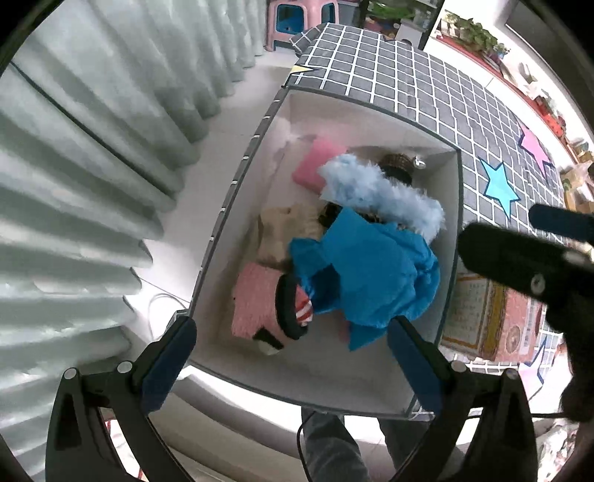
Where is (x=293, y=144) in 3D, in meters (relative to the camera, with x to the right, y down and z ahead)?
(0.002, -0.141, 0.273)

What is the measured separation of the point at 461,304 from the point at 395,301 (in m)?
0.092

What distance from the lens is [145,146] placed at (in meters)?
0.570

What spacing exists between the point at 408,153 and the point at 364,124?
6.5 centimetres

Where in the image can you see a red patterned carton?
(493, 318)

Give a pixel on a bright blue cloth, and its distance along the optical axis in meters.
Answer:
(371,274), 0.141 meters

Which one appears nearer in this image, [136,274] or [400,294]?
[400,294]

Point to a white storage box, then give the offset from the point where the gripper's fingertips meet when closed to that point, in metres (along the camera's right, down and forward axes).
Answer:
(244,178), offset (-0.037, -0.094, 0.041)

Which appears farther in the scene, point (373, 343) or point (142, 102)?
point (142, 102)

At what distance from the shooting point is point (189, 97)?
646 millimetres

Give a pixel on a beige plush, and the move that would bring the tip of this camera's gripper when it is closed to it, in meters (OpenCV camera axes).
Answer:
(286, 230), offset (-0.005, -0.055, 0.077)

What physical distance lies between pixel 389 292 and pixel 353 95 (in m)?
0.320

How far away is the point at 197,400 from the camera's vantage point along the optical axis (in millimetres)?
718

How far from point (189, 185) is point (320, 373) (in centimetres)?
85.7

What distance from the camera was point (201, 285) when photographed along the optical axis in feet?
0.512

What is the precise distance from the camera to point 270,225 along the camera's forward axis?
0.210m

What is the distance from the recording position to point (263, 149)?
191 mm

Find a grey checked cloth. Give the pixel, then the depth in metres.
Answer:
[426,85], 0.298 metres

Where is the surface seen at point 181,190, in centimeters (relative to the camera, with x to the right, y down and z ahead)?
(-44.8, -25.5, 82.6)

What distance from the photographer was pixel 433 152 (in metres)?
0.203

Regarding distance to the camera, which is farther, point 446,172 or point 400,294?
point 446,172

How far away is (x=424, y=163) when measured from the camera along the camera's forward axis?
22.9 cm
